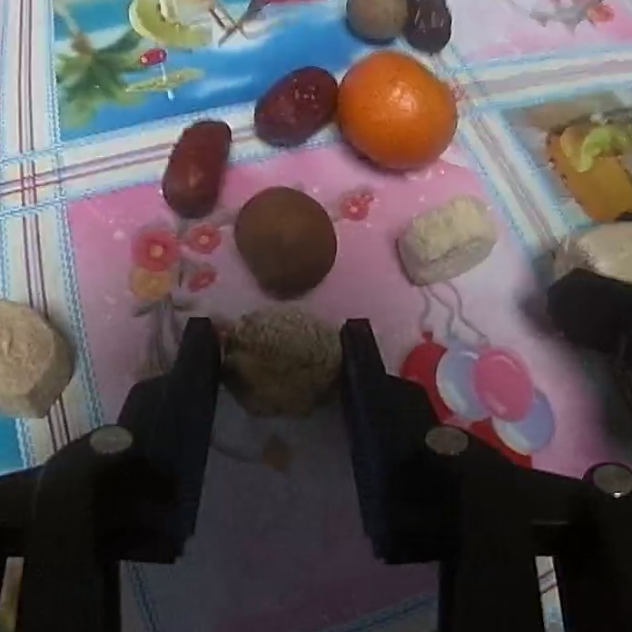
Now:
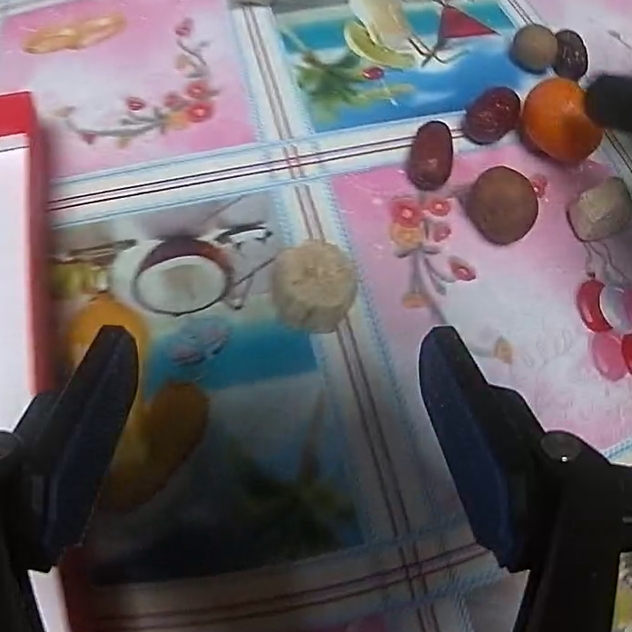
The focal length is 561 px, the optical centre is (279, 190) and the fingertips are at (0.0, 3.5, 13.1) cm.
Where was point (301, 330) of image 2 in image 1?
[5, 413]
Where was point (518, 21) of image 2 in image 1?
out of view
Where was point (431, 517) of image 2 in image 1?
out of view
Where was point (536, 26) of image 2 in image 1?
out of view
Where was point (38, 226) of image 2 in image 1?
out of view
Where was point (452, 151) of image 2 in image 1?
[228, 160]
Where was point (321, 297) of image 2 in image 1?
[4, 380]
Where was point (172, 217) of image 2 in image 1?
out of view
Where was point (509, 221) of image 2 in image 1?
[288, 266]
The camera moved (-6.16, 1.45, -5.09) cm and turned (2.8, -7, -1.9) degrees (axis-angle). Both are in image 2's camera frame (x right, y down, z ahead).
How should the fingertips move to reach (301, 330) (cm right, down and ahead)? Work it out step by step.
Same point in image 1: (5, 413)
Lens distortion: too large to triangulate
Depth ≈ 17.4 cm
Right of the camera = (x - centre x) × depth / focal length = (301 - 279) × 17.4 / 561 = 0.7 cm
Down from the camera = (y - centre y) × depth / focal length = (330 - 190) × 17.4 / 561 = 4.3 cm
From the fingertips = (right, down, depth) - fingertips = (0.7, 4.3, 17.4) - (0.0, 3.5, 13.1) = (0.7, 0.8, 4.3) cm
Between the fingers? no
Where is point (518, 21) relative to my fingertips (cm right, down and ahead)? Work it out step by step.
Same point in image 1: out of view, so can't triangulate
Depth ≈ 27.2 cm
Right of the camera ≈ 12.9 cm
Down from the camera ≈ -9.1 cm
From the fingertips = (right, down, depth) - fingertips = (12.9, -9.1, 27.2) - (0.0, 3.5, 13.1) = (12.9, -12.6, 14.1) cm
Between the fingers? no
